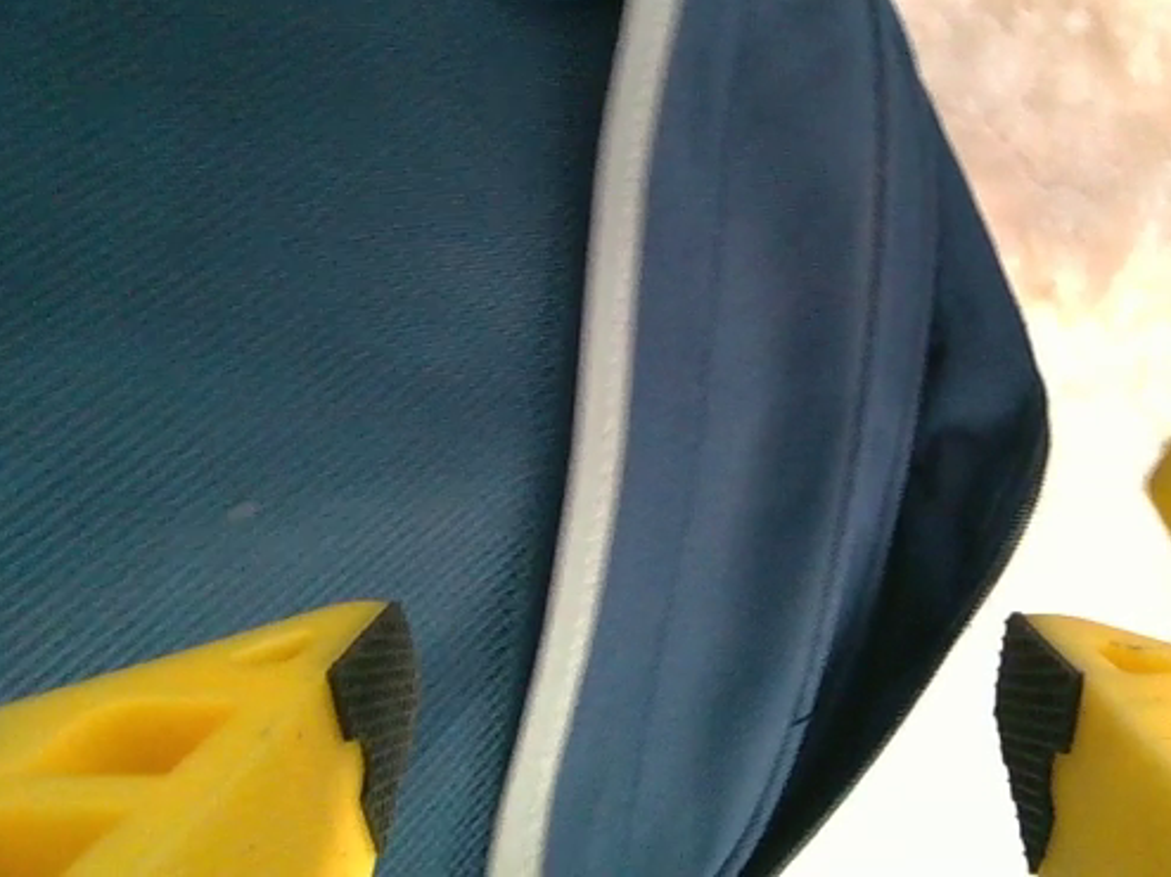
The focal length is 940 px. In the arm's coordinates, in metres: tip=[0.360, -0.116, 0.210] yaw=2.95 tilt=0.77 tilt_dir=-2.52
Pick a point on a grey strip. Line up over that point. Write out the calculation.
Grey strip: at (610, 333)
Spot straight below the gripper: (441, 537)
Gap right in the image: about 0.029 m
Gap up in the image: about 0.037 m
Image right, in the arm's axes = (cos(yaw), sin(yaw)) = (cos(2.95), sin(2.95)) = (-0.982, 0.190)
Image up, in the arm's axes = (-sin(yaw), cos(yaw)) = (-0.190, -0.982)
Move = gap right * image right + gap up * image up = 0.029 * (-0.982, 0.190) + 0.037 * (-0.190, -0.982) = (-0.036, -0.031) m
New position = tip + move = (0.360, -0.116) + (-0.036, -0.031) = (0.324, -0.147) m
Length of the move = sqrt((-0.036)^2 + (-0.031)^2) = 0.048 m
Lined up before moving (within 0.02 m)? 0.048 >= 0.02, so no
